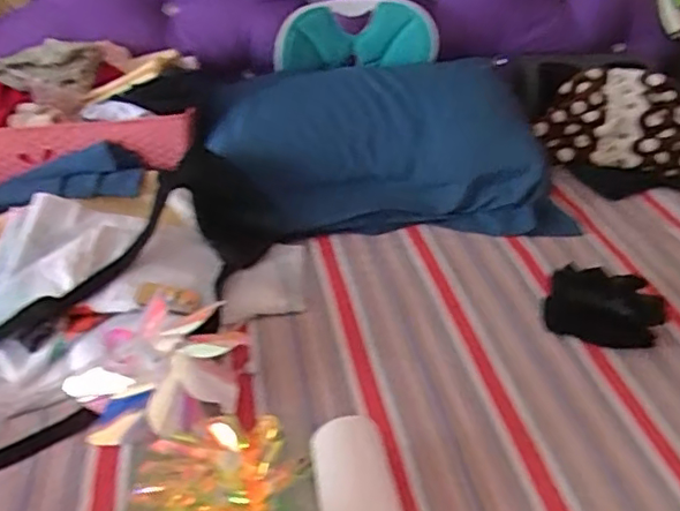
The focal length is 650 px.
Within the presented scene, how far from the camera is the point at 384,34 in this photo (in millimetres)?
1346

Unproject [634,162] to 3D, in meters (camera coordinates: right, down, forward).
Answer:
(0.614, -0.194, 1.303)

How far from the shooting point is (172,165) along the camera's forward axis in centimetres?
112.4

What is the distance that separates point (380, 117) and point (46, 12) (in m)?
0.677

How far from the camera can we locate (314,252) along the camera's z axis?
1119mm

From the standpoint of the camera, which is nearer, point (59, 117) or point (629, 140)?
point (59, 117)

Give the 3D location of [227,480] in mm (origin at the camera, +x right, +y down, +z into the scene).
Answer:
(-119, 240, 719)

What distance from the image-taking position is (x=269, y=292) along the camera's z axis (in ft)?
3.342

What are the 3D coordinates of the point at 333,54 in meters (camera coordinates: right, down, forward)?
(-0.012, -0.411, 1.319)

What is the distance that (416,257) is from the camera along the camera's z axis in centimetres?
109.0

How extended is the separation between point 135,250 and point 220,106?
364 millimetres

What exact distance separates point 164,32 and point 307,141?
38.7 centimetres

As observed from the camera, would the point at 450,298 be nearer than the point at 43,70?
Yes

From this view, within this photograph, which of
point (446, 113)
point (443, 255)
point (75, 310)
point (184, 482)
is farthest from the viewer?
point (446, 113)

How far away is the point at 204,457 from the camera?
744 mm

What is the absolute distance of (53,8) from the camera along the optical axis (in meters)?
1.281

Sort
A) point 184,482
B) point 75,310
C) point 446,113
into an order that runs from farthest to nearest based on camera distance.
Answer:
point 446,113, point 75,310, point 184,482

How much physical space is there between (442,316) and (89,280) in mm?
515

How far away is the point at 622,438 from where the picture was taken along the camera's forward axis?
0.780 m

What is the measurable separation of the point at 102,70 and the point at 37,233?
387 millimetres

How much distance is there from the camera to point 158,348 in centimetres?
84.4

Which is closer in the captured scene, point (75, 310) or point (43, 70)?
point (75, 310)

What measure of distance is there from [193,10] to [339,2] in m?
0.310
